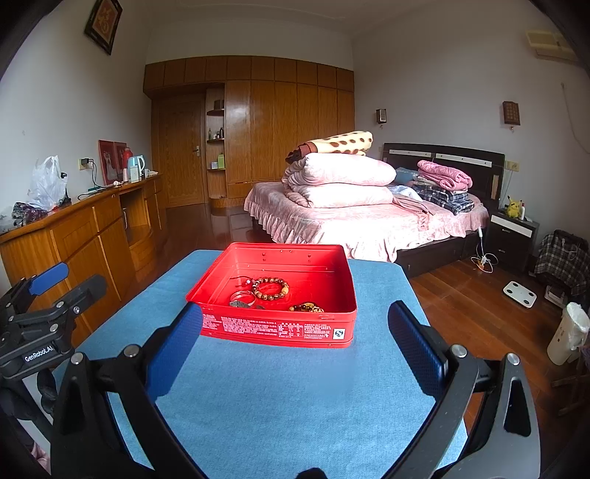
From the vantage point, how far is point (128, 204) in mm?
1561

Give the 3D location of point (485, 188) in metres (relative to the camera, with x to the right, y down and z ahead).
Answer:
(1.948, -0.544, 1.664)

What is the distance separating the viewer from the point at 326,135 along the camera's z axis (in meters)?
3.546

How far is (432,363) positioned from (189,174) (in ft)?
13.407

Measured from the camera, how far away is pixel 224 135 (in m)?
3.092

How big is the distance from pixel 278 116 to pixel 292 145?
1.747ft

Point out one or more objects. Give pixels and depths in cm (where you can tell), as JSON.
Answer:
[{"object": "red tin", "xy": [275, 328], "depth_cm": 28.9}, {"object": "wooden wardrobe", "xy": [258, 129], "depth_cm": 316.2}, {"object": "smaller amber bead bracelet", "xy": [307, 307]}, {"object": "brown bead bracelet", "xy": [270, 288]}, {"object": "silver bangle", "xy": [243, 297]}, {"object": "bed", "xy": [368, 220], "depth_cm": 113.2}]

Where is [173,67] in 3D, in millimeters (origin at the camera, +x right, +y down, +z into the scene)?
(-1866, -2666, 2317)

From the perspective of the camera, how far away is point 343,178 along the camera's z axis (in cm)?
124.7

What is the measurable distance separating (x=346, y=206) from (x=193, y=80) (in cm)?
315.2

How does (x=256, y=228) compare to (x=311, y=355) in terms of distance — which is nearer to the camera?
(x=311, y=355)

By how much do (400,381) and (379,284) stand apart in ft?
0.802

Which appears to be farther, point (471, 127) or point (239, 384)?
point (471, 127)

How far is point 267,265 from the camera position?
0.504 metres

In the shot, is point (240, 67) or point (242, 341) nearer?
point (242, 341)

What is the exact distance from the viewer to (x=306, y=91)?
316.8 centimetres

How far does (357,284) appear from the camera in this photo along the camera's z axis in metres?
0.454

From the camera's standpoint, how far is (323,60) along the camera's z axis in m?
3.014
